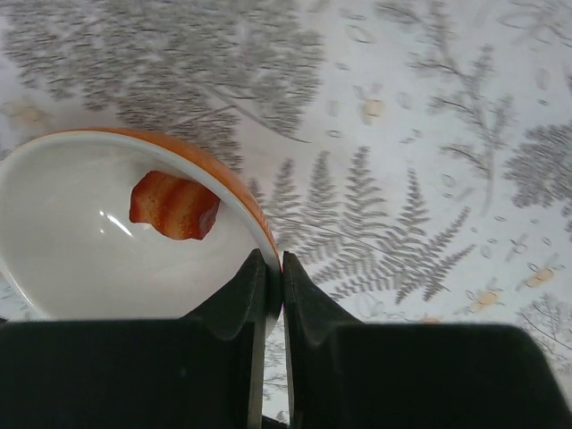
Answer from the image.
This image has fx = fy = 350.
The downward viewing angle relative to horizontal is 59 deg.
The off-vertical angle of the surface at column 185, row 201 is 49 deg.
